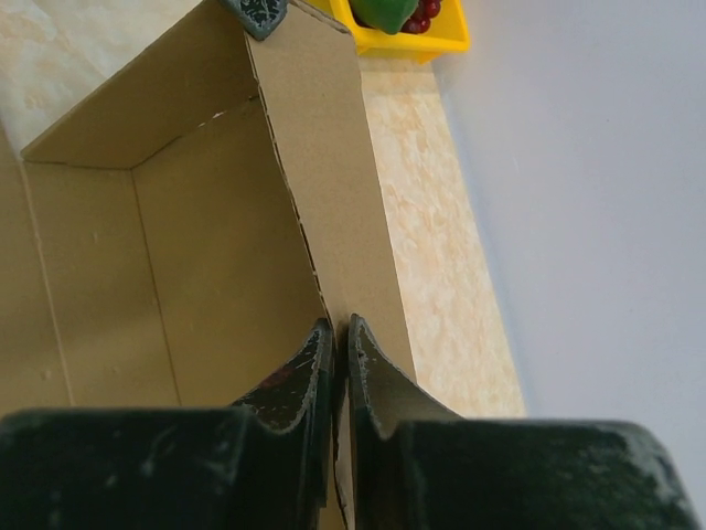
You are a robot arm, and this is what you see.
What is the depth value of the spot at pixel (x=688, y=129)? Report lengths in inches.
The spot at pixel (x=688, y=129) sits about 17.8 inches away.
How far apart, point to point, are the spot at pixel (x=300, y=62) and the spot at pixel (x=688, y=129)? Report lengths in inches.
Close to 19.3 inches.
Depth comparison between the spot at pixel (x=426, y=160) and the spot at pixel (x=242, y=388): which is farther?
I'd go with the spot at pixel (x=426, y=160).
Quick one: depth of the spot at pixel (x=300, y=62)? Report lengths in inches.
Somewhere near 5.7 inches.
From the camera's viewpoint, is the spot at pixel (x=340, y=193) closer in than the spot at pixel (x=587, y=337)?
yes
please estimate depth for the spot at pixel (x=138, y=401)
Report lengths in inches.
Maybe 10.4 inches.
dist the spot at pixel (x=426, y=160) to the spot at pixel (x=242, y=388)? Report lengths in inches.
Estimated: 15.5 inches.
